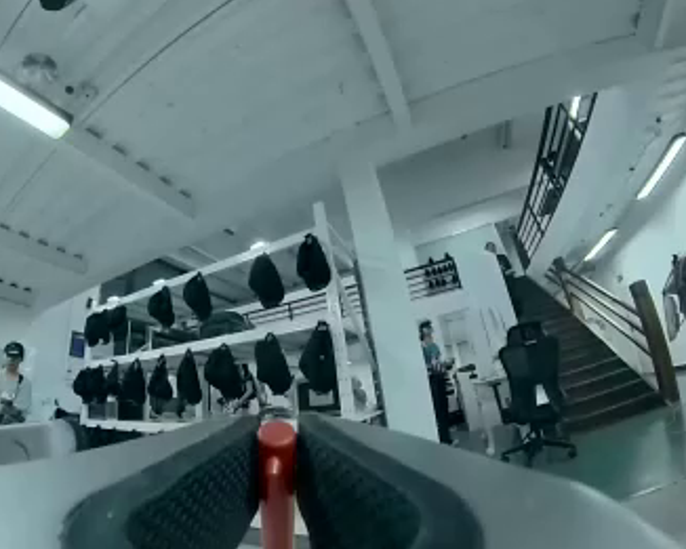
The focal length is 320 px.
Question: How far does point (314, 102) lie from the point of view of this shot? Report lengths in m. Answer in JSON.
Answer: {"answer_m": 1.99}

Question: Let me know the depth of point (222, 167). Report lengths in m. Answer in JSON.
Answer: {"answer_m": 2.37}

Question: Locate the red marker with one point. Answer in JSON.
Answer: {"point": [276, 535]}

